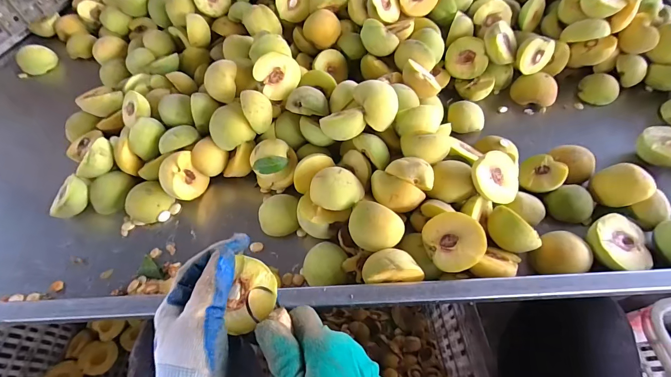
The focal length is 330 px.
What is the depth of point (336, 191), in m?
0.394
